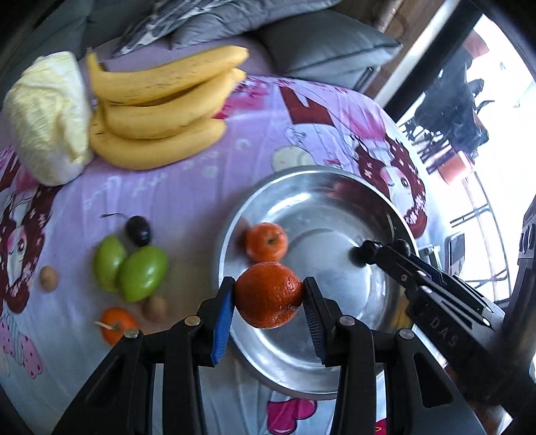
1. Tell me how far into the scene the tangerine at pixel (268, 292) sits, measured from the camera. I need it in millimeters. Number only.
103
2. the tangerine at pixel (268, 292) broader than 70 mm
Nope.
